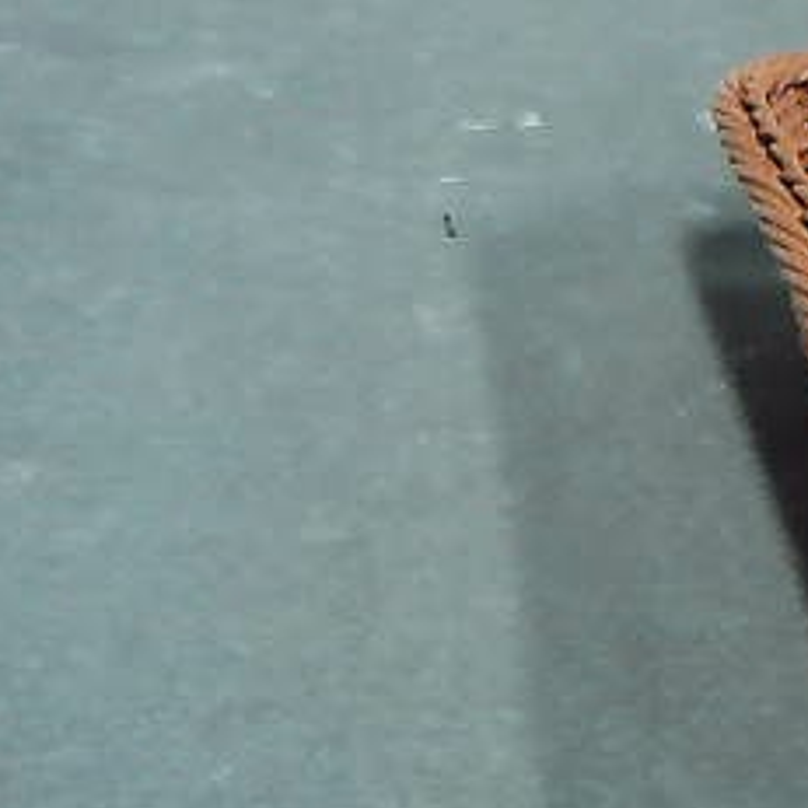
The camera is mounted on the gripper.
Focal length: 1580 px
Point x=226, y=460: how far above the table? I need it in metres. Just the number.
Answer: 0.000
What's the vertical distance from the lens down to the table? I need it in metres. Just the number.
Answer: 0.211
